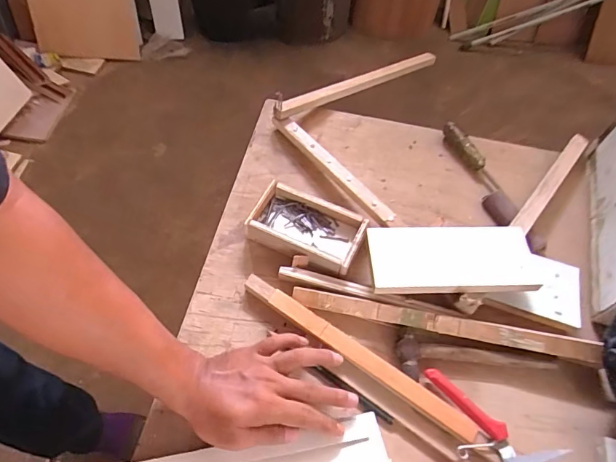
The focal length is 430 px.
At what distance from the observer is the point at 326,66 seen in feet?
6.011

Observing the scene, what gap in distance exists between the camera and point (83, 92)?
1.631 metres

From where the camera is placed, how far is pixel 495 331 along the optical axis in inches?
19.43

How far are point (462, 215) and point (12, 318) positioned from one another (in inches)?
21.13

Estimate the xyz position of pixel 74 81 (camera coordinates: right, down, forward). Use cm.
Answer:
(-88.8, -56.7, 163.2)

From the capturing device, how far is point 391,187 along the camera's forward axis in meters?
0.631

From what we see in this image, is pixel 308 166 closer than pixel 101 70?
Yes

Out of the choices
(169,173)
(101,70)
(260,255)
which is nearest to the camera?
(260,255)

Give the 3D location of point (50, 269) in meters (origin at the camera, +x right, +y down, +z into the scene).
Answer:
(-0.207, 0.031, 0.345)

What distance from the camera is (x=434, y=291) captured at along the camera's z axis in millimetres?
500

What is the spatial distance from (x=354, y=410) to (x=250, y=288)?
18.2 centimetres

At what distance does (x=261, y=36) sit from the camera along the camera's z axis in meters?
1.766

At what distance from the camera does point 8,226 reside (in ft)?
1.055

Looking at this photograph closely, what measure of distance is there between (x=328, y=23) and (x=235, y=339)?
1557 millimetres

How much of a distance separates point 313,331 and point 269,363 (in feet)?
0.217

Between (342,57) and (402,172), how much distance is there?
4.378 ft

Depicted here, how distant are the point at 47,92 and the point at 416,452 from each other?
1675 millimetres

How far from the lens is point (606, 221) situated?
56.8 cm

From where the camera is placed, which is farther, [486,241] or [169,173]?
[169,173]

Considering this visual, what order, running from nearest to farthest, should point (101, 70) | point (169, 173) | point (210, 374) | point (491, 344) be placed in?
point (210, 374) < point (491, 344) < point (169, 173) < point (101, 70)

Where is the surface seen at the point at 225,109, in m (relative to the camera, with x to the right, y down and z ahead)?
(-0.316, -0.464, 1.642)

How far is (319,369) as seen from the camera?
1.595 feet
